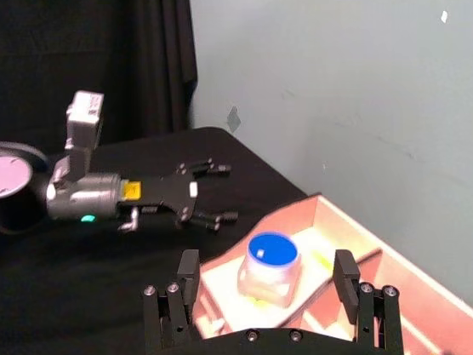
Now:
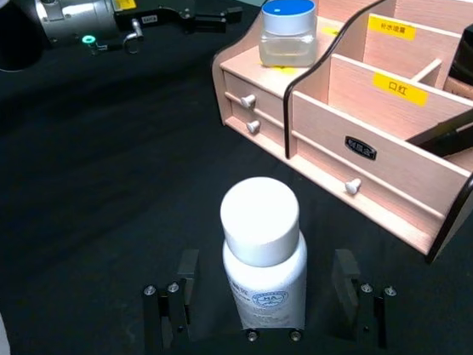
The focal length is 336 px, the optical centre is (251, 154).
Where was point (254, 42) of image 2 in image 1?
[240, 255]
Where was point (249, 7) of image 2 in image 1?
[262, 166]
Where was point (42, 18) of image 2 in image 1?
[49, 198]
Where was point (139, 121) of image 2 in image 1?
[116, 292]
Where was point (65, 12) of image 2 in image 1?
[72, 197]
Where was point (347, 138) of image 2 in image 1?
out of view
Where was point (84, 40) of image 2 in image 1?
[83, 219]
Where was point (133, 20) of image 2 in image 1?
[134, 209]
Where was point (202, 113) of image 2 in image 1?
hidden
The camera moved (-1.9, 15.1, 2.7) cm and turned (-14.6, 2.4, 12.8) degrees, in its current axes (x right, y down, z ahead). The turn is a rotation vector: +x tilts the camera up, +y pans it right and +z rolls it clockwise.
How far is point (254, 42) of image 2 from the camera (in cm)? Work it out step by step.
Same point in image 1: (240, 255)
Lens distortion: small
With the camera's turn undone = (240, 255) rotated by (14.6, -2.4, -12.8) degrees = (239, 169)
Shift in y = 169 - 42 = 127 px
Pixels from centre = 169 - 154 = 15 px
Depth = (focal length * move down - pixels from centre * move ahead) / shift = (336 * 15.1 - 15 * 2.7) / 127 = (5073.6 - 40.5) / 127 = 5033.1 / 127 = 39.6 cm
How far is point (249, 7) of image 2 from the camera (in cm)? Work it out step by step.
Same point in image 1: (262, 166)
Lens distortion: small
With the camera's turn undone = (262, 166) rotated by (14.6, -2.4, -12.8) degrees = (241, 79)
Shift in y = 79 - 7 = 72 px
Pixels from centre = 79 - 154 = -75 px
Depth = (focal length * move down - pixels from centre * move ahead) / shift = (336 * 15.1 - (-75) * 2.7) / 72 = (5073.6 - (-202.5)) / 72 = 5276.1 / 72 = 73.3 cm
